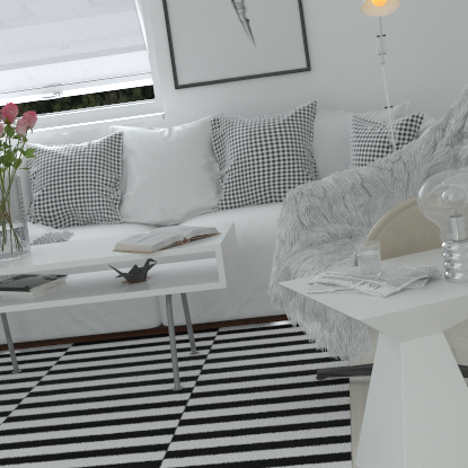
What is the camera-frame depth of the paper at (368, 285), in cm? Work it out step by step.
Opposite edges: (309, 284), (438, 275)
Physical size parallel to the image plane ~ 34.1 cm
Size in pixels = sqrt((438 - 309)**2 + (284 - 275)**2) = 129 px
Focal length ~ 1000 px
Distance = focal length * physical size / size in pixels = 1000 * 34.1 / 129 = 264.3 cm
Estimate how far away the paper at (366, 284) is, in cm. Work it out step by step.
Opposite edges: (310, 285), (439, 273)
Physical size parallel to the image plane ~ 34.3 cm
Size in pixels = sqrt((439 - 310)**2 + (285 - 273)**2) = 130 px
Distance = focal length * physical size / size in pixels = 1000 * 34.3 / 130 = 263.8 cm
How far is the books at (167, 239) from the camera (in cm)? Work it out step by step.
Opposite edges: (116, 251), (211, 227)
Physical size parallel to the image plane ~ 36.4 cm
Size in pixels = sqrt((211 - 116)**2 + (251 - 227)**2) = 98 px
Distance = focal length * physical size / size in pixels = 1000 * 36.4 / 98 = 371.4 cm
